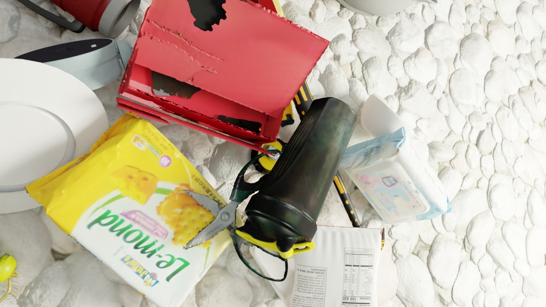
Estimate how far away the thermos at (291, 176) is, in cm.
52.9
